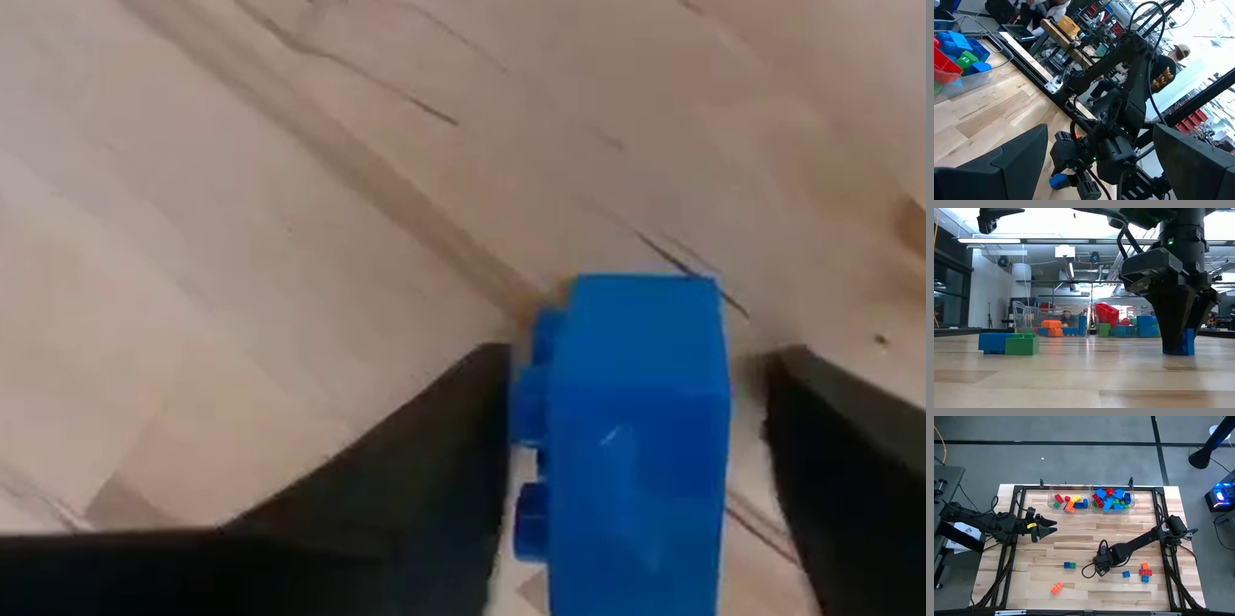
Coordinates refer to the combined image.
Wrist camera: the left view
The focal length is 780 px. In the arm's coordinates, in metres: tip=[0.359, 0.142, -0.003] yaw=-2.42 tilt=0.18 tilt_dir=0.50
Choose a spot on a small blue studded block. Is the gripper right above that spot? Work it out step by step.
Small blue studded block: at (628, 442)
Spot straight below the gripper: (647, 372)
Error right in the image ≈ 0.000 m
Error up in the image ≈ 0.003 m
Image right, in the arm's axes = (cos(yaw), sin(yaw)) = (cos(-2.42), sin(-2.42)) = (-0.751, -0.661)
Image up, in the arm's axes = (-sin(yaw), cos(yaw)) = (0.661, -0.751)
Move = error right × image right + error up × image up = 0.000 × (-0.751, -0.661) + 0.003 × (0.661, -0.751) = (0.002, -0.002) m
Goal = tip + move = (0.359, 0.142) + (0.002, -0.002) = (0.361, 0.140) m
Length of the move = √(0.002² + (-0.002)²) = 0.003 m
Lined up (within 0.02 m)? 0.003 < 0.02, so yes
